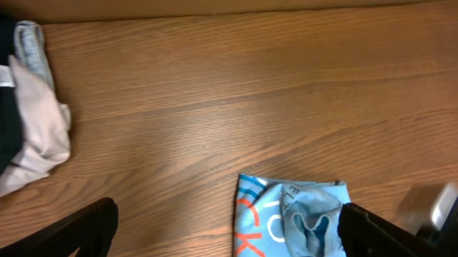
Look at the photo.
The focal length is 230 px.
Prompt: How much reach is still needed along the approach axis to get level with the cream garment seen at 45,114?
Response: 186 mm.

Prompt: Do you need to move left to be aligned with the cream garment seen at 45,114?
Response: Yep.

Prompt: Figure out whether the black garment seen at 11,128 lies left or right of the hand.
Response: Left.

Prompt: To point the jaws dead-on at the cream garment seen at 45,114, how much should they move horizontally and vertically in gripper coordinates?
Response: Left 222 mm, down 34 mm.

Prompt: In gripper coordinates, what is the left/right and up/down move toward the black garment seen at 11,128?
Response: Left 248 mm, down 43 mm.

